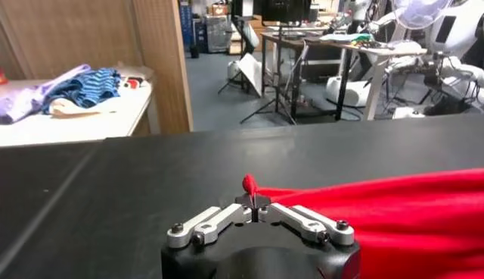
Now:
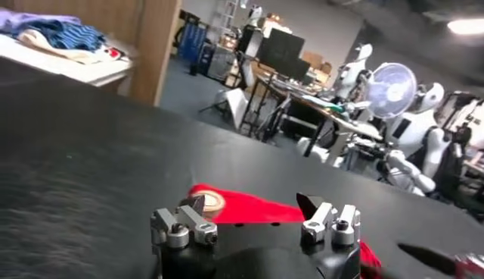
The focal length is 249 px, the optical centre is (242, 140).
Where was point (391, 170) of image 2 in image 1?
[447, 81]
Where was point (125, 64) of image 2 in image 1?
[147, 90]
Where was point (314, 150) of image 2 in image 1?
[348, 88]
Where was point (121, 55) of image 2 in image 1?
[139, 82]
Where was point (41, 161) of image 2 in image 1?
[157, 263]
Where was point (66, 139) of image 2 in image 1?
[160, 221]
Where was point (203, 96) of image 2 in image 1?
[215, 75]
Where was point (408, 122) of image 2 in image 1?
[453, 18]
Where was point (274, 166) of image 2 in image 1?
[356, 149]
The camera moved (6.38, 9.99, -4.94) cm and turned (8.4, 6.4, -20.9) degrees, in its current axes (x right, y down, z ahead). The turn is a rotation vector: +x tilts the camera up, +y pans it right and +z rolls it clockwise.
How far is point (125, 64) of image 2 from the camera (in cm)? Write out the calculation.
Match in image 1: (147, 90)
Lens distortion: small
Without the rotation = (147, 90) rotated by (-8.4, -6.4, 20.9) degrees = (136, 89)
Parallax in y = 89 - 64 = 25 px
Pixels from centre = 89 - 140 = -51 px
Depth = (focal length * move down - pixels from centre * move ahead) / parallax = (249 * 9.99 - (-51) * (-4.94)) / 25 = (2487.51 - 251.94) / 25 = 2235.57 / 25 = 89.4 cm
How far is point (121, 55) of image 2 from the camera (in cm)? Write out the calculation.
Match in image 1: (139, 82)
Lens distortion: small
Without the rotation = (139, 82) rotated by (-8.4, -6.4, 20.9) degrees = (131, 79)
Parallax in y = 79 - 55 = 24 px
Pixels from centre = 79 - 140 = -61 px
Depth = (focal length * move down - pixels from centre * move ahead) / parallax = (249 * 9.99 - (-61) * (-4.94)) / 24 = (2487.51 - 301.34) / 24 = 2186.17 / 24 = 91.1 cm
